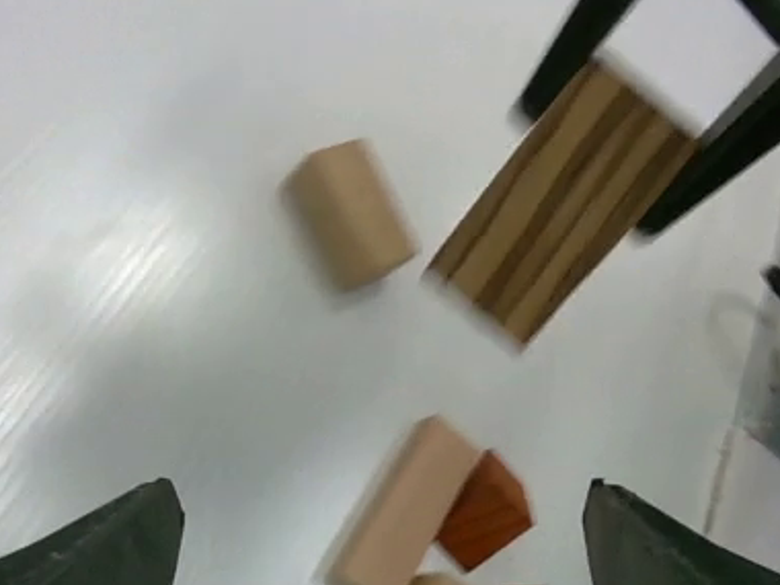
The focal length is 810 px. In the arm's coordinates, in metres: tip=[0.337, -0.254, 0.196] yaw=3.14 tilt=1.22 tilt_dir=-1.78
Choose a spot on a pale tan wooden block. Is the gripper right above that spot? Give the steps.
Pale tan wooden block: pixel (339, 193)
Spot straight below the gripper: (158, 579)
Error right in the image ~ 0.058 m
Error up in the image ~ 0.166 m
Image right, in the arm's axes = (cos(yaw), sin(yaw)) = (cos(3.14), sin(3.14)) = (-1.000, 0.002)
Image up, in the arm's axes = (-sin(yaw), cos(yaw)) = (-0.002, -1.000)
Move = error right * image right + error up * image up = 0.058 * (-1.000, 0.002) + 0.166 * (-0.002, -1.000) = (-0.058, -0.166) m
Target = tip + move = (0.337, -0.254) + (-0.058, -0.166) = (0.279, -0.420) m
Distance to move = sqrt((-0.058)**2 + (-0.166)**2) = 0.176 m
Lined up (within 0.02 m)? 0.176 >= 0.02, so no
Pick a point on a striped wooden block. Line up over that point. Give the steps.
Striped wooden block: pixel (604, 152)
Spot straight below the gripper: (158, 579)
Error right in the image ~ 0.038 m
Error up in the image ~ 0.071 m
Image right, in the arm's axes = (cos(yaw), sin(yaw)) = (cos(3.14), sin(3.14)) = (-1.000, 0.002)
Image up, in the arm's axes = (-sin(yaw), cos(yaw)) = (-0.002, -1.000)
Move = error right * image right + error up * image up = 0.038 * (-1.000, 0.002) + 0.071 * (-0.002, -1.000) = (-0.038, -0.071) m
Target = tip + move = (0.337, -0.254) + (-0.038, -0.071) = (0.299, -0.325) m
Distance to move = sqrt((-0.038)**2 + (-0.071)**2) = 0.081 m
Already lined up (within 0.02 m)? 0.081 >= 0.02, so no
